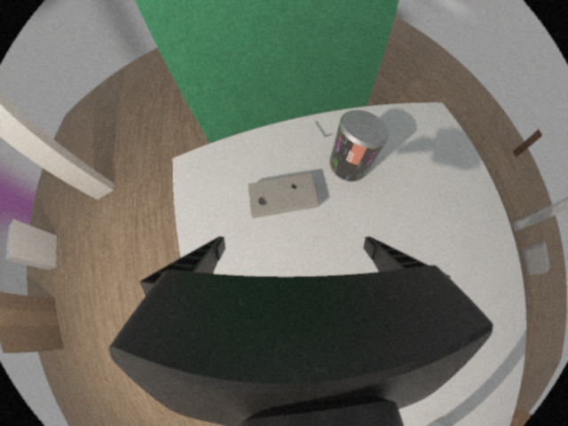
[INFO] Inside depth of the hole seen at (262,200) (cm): 0.8
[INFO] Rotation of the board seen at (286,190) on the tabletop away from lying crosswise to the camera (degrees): 9
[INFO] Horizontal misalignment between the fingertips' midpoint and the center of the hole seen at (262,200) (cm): 10.7
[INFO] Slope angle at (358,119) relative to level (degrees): 0
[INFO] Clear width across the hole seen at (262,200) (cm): 1.5
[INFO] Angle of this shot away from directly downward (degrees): 18
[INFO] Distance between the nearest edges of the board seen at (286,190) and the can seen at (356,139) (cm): 4.1
